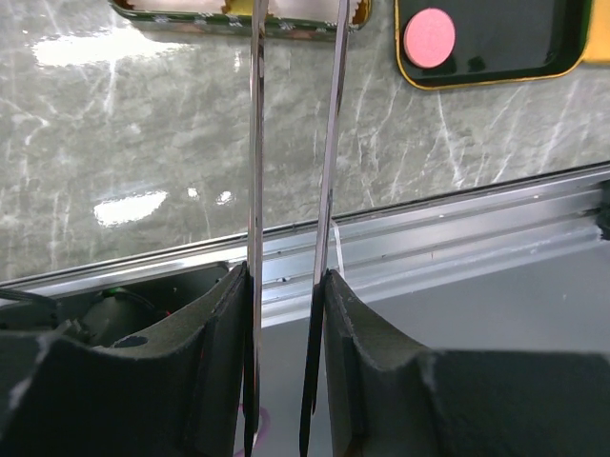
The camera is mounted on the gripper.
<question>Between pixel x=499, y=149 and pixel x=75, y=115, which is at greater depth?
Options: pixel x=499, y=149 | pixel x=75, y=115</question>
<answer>pixel x=499, y=149</answer>
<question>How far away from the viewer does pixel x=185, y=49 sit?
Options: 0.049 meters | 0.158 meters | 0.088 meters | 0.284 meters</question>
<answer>0.284 meters</answer>
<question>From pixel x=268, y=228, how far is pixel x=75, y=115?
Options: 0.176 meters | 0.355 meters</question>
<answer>0.176 meters</answer>
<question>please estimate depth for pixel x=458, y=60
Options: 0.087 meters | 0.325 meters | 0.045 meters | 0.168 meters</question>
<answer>0.325 meters</answer>
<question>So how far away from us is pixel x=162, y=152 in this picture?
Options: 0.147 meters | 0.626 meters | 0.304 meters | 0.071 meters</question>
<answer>0.304 meters</answer>
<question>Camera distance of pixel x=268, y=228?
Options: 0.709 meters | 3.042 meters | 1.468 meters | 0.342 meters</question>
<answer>0.342 meters</answer>
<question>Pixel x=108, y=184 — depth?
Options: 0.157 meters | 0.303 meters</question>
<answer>0.303 meters</answer>
